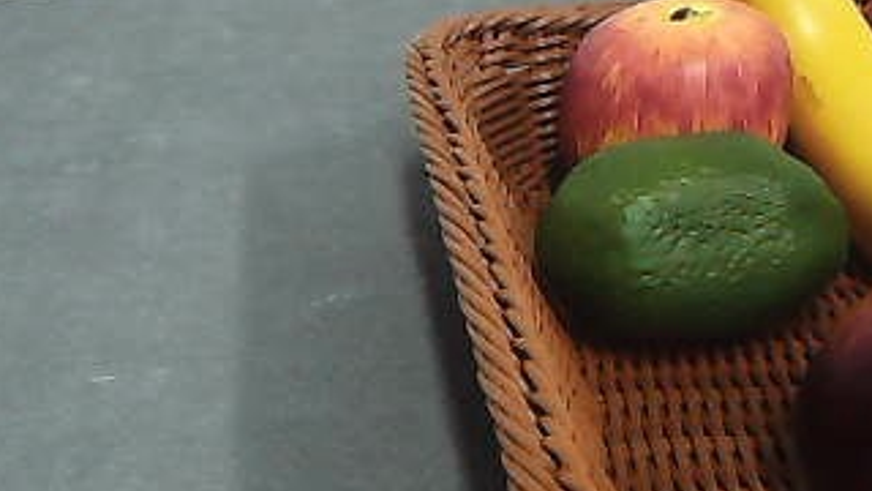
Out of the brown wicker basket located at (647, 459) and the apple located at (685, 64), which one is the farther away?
The apple

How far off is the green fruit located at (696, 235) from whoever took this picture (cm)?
31.6 cm

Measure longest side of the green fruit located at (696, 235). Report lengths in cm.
8.0 cm

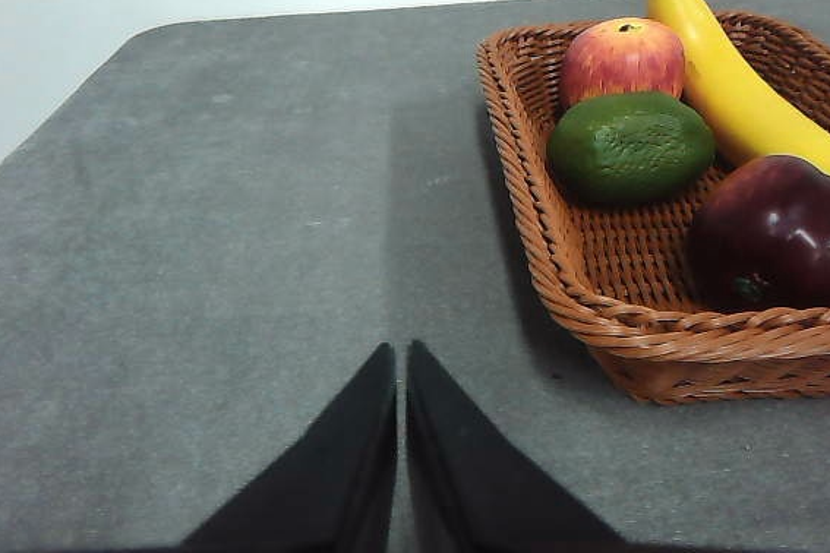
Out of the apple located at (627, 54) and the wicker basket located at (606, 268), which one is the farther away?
The apple

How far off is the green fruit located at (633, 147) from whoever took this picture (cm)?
31.6 cm

